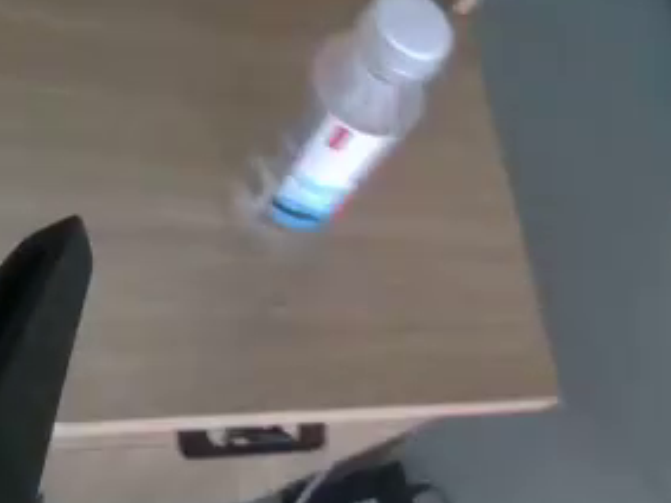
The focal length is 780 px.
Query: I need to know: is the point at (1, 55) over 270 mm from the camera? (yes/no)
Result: yes
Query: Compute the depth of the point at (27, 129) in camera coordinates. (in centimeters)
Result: about 45.1 cm
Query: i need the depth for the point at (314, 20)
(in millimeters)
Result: about 594 mm
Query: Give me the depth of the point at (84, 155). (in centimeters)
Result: about 46.0 cm
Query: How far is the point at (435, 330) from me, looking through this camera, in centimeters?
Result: about 53.1 cm
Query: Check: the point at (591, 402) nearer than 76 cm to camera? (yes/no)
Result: no
